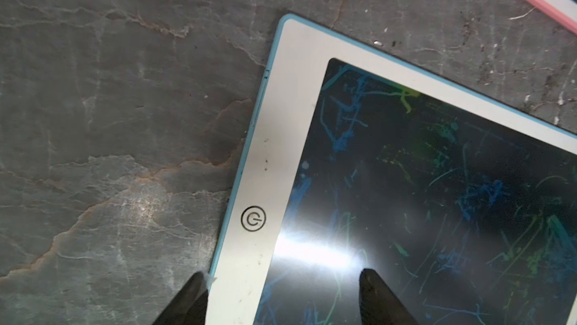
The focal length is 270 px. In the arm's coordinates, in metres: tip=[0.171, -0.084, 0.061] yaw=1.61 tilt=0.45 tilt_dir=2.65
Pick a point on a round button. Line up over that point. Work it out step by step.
Round button: pixel (253, 217)
Going straight down, the gripper lands at: (261, 234)
Error right in the image ~ -0.004 m
Error up in the image ~ 0.009 m
Image right, in the arm's axes = (cos(yaw), sin(yaw)) = (cos(1.61), sin(1.61)) = (-0.039, 0.999)
Image up, in the arm's axes = (-sin(yaw), cos(yaw)) = (-0.999, -0.039)
Move = error right * image right + error up * image up = -0.004 * (-0.039, 0.999) + 0.009 * (-0.999, -0.039) = (-0.009, -0.004) m
Target = tip + move = (0.171, -0.084) + (-0.009, -0.004) = (0.162, -0.088) m
Distance to move = sqrt((-0.009)**2 + (-0.004)**2) = 0.010 m
Lined up before moving (within 0.02 m)? 0.010 < 0.02, so yes
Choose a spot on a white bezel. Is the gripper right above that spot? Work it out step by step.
White bezel: pixel (307, 47)
Going straight down, the gripper lands at: (261, 234)
Error right in the image ~ 0.024 m
Error up in the image ~ 0.089 m
Image right, in the arm's axes = (cos(yaw), sin(yaw)) = (cos(1.61), sin(1.61)) = (-0.039, 0.999)
Image up, in the arm's axes = (-sin(yaw), cos(yaw)) = (-0.999, -0.039)
Move = error right * image right + error up * image up = 0.024 * (-0.039, 0.999) + 0.089 * (-0.999, -0.039) = (-0.090, 0.021) m
Target = tip + move = (0.171, -0.084) + (-0.090, 0.021) = (0.081, -0.063) m
Distance to move = sqrt((-0.090)**2 + 0.021**2) = 0.092 m
Lined up (within 0.02 m)? 0.092 >= 0.02, so no
